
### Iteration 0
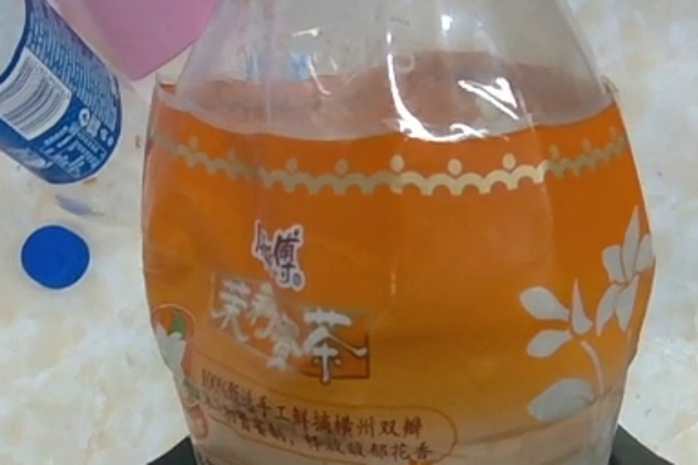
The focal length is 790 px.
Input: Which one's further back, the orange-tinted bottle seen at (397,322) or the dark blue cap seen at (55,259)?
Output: the dark blue cap
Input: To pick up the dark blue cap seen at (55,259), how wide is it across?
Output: 32 millimetres

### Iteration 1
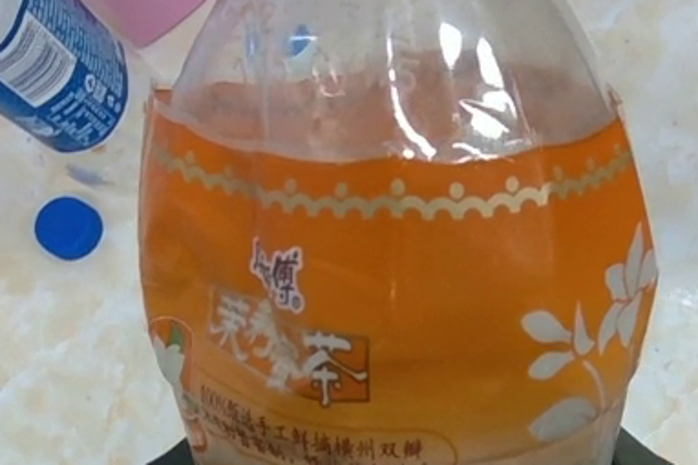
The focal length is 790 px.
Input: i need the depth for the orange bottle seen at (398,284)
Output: 71 millimetres
